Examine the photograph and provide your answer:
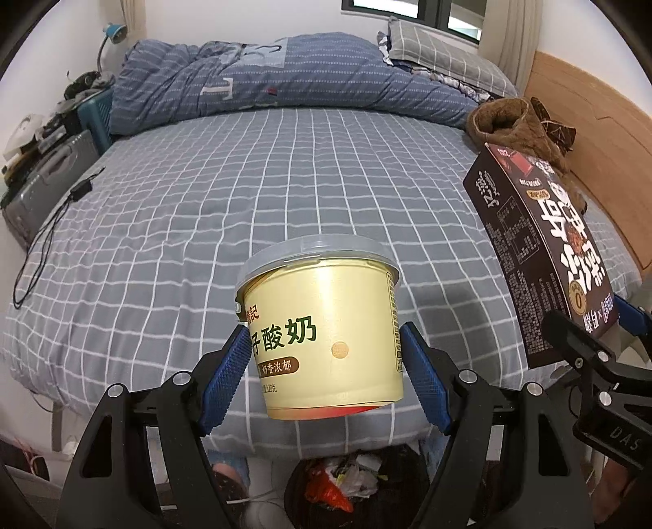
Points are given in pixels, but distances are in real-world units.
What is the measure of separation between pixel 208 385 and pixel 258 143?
2.054ft

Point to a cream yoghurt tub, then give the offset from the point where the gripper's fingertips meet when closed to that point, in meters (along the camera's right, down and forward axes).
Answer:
(326, 324), offset (0.001, -0.014, -0.043)

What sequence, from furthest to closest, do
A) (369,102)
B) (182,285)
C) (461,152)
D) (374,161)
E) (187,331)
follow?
(369,102) > (461,152) > (374,161) > (182,285) > (187,331)

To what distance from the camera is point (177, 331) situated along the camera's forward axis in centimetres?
23.9

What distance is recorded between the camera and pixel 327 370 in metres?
0.083

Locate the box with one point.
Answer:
(541, 260)

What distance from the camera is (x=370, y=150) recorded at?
22.09 inches

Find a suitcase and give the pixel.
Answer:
(44,184)

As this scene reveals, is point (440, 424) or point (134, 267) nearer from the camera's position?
point (440, 424)

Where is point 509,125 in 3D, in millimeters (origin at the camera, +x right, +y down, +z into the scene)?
(593, -453, 539)

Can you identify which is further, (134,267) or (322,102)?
(322,102)

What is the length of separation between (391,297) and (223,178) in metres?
0.452

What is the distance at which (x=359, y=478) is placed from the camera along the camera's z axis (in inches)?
18.20

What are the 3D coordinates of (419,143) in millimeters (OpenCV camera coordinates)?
(281, -362, 633)

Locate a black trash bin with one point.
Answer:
(355, 485)

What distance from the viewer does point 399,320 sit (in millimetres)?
269

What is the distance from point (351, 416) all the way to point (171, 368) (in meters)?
0.192

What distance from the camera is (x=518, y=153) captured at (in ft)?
0.431

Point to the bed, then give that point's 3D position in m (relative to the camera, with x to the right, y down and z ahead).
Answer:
(253, 178), at (-0.133, -0.169, 0.443)

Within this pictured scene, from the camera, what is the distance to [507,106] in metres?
0.499

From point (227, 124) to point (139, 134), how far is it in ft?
1.349

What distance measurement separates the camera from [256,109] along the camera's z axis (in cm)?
76.8

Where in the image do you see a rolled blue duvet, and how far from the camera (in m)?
(261, 86), 0.674 m
